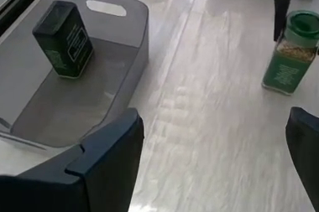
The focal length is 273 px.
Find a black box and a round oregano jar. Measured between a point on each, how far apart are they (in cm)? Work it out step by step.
Black box: pixel (65, 39), depth ~ 34.8 cm
Round oregano jar: pixel (286, 60), depth ~ 32.3 cm
Difference in the image plane ~ 27.6 cm
Depth difference = 34.8 - 32.3 = 2.5 cm
Distance = sqrt(difference in the image plane**2 + depth difference**2) = sqrt(27.6**2 + 2.5**2) = 27.7 cm
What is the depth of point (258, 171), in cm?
31.5
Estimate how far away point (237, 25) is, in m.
0.452
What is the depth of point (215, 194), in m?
0.300
